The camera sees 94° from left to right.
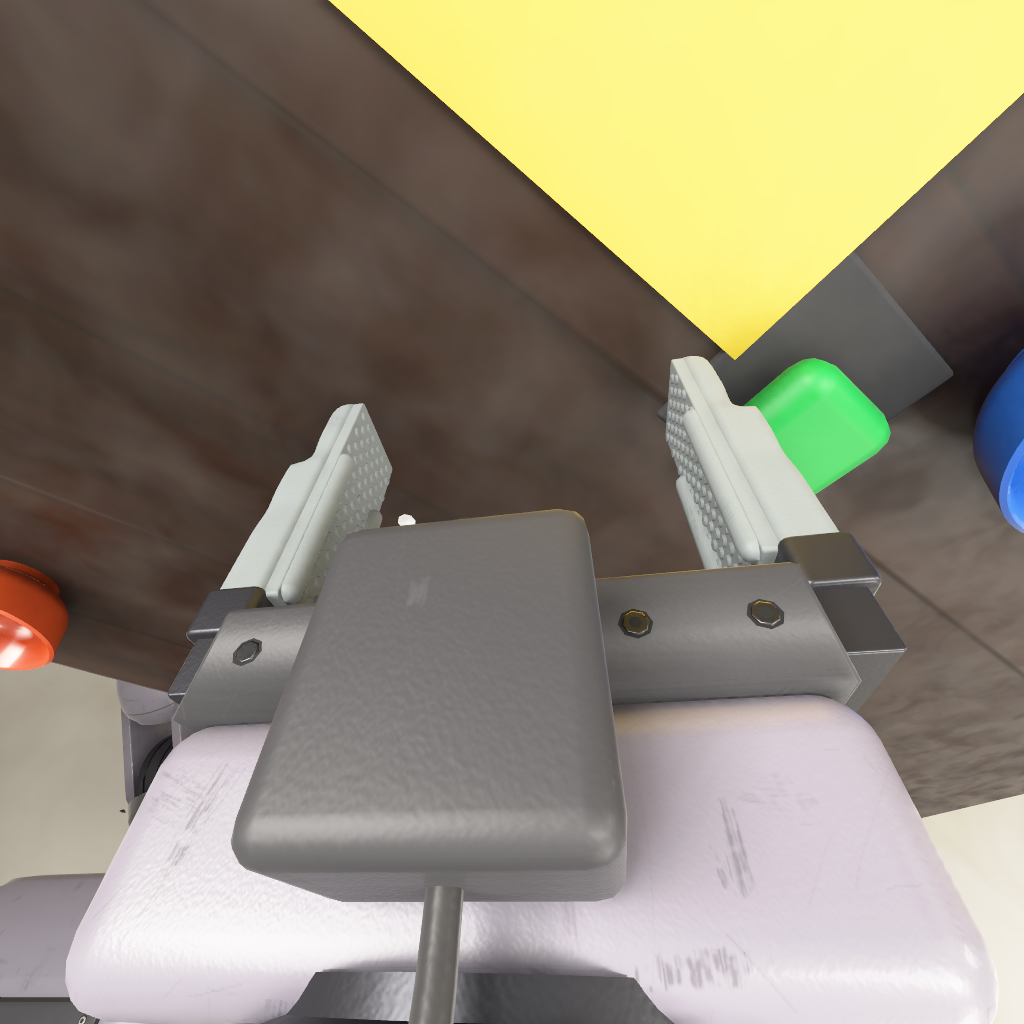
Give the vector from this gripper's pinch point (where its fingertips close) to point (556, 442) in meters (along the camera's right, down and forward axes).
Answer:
(0.015, 0.004, 0.024)

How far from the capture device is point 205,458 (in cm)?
18.5

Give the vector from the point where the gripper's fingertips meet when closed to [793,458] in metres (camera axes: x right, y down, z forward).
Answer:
(0.088, 0.013, -0.003)

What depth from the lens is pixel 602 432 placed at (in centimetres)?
17.6

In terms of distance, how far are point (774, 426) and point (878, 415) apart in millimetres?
33

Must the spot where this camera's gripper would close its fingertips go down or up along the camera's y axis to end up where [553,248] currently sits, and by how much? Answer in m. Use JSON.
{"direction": "up", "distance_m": 0.045}

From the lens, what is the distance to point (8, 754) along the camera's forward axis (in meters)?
1.369

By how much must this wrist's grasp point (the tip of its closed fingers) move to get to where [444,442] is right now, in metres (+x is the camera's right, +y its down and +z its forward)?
(-0.028, 0.004, 0.024)

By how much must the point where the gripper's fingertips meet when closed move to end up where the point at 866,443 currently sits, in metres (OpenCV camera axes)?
(0.109, 0.009, -0.007)

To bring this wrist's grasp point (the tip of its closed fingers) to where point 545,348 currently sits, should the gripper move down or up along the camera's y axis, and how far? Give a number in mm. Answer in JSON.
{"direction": "up", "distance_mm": 23}

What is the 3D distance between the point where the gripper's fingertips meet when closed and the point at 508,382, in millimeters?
16

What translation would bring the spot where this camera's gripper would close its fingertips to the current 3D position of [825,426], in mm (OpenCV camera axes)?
(93, 4, -11)

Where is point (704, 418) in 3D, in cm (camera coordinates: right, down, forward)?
(4.7, -2.3, 11.7)

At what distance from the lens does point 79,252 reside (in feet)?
0.449

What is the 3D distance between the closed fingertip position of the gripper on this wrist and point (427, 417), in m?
0.037

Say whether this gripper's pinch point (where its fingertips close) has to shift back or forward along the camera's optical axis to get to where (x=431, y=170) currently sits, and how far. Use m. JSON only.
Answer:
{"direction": "back", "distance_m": 0.032}

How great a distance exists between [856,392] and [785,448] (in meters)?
0.024

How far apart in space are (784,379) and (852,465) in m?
0.039

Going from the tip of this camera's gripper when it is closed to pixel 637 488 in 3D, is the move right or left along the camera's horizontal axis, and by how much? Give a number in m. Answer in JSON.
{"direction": "right", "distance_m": 0.049}

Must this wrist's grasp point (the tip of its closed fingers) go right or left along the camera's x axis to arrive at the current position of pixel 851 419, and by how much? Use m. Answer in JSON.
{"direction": "right", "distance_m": 0.100}
